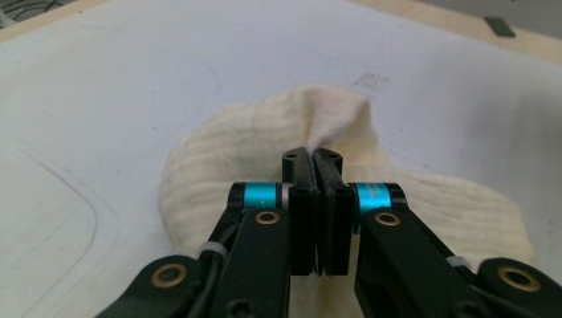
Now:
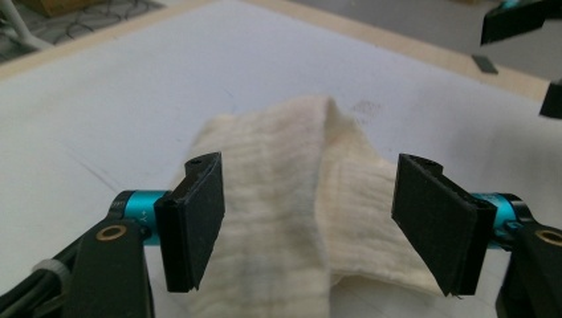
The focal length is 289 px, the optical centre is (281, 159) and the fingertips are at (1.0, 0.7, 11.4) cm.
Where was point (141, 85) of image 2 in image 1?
[110, 66]
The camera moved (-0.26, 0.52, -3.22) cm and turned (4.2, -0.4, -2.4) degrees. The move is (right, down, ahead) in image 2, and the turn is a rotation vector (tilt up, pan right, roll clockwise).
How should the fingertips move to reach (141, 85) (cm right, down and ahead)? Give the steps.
Match in image 1: (110, 66)
Lens distortion: small
Without the rotation = (110, 66) rotated by (-4.2, 0.4, 2.4) degrees = (120, 82)
Shift in x = 120 - 141 = -21 px
Pixels from centre = 120 - 281 = -161 px
Depth = (focal length * move right - pixels from centre * move ahead) / shift = (289 * (-0.26) - (-161) * (-3.22)) / (-21) = (-75.14 - 518.42) / (-21) = -593.56 / (-21) = 28.3 cm
Right of the camera: about -13.8 cm
Down from the camera: about -7.3 cm
Offset = (right, down, depth) - fingertips = (-13.8, -7.3, 28.3) - (1.0, 0.7, 11.4) = (-14.8, -8.0, 16.9) cm
Is that point where the fingertips would close? no
